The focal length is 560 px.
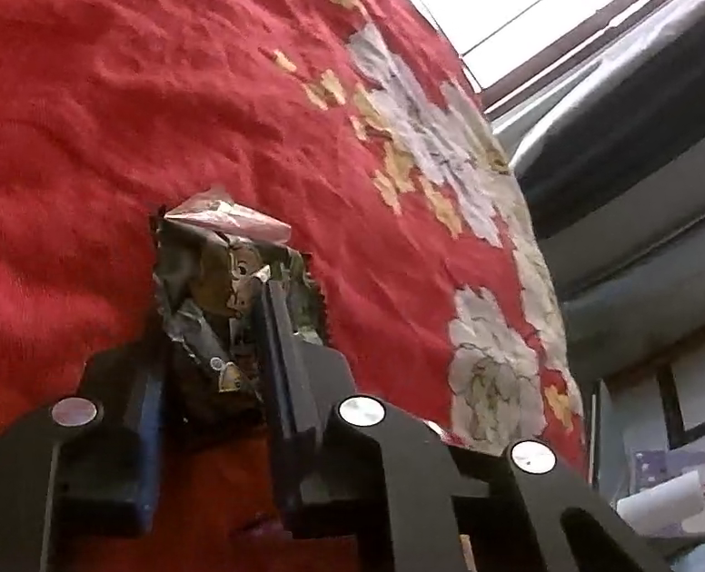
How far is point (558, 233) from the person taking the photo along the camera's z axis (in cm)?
206.8

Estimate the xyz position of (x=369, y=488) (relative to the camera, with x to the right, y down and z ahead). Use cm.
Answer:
(0.4, 2.9, 7.7)

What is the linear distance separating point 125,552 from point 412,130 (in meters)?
0.291

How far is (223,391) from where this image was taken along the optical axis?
105 mm

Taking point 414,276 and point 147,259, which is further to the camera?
point 414,276

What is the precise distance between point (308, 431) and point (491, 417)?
0.689 feet

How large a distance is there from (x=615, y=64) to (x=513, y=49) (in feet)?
1.878

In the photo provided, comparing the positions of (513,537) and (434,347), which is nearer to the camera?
(513,537)

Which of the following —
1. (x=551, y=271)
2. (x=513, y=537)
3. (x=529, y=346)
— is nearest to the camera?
(x=513, y=537)

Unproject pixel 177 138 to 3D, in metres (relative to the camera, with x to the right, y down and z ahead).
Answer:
(-0.050, -0.042, 0.150)

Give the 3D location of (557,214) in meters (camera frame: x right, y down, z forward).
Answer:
(0.773, -0.229, 1.988)

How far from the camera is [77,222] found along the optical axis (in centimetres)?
11.4

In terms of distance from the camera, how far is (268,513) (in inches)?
5.18

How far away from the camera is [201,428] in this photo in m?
0.111

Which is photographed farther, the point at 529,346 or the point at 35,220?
the point at 529,346

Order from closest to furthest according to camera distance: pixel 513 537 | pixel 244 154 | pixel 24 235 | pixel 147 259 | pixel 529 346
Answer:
pixel 513 537
pixel 24 235
pixel 147 259
pixel 244 154
pixel 529 346

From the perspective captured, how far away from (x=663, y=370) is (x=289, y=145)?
203.2cm

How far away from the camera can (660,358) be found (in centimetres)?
180.3

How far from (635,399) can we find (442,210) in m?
1.833

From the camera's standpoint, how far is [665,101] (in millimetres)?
1624

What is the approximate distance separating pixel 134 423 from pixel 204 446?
41 mm

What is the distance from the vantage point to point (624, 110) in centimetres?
167.9

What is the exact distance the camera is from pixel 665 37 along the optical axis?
1.533 metres
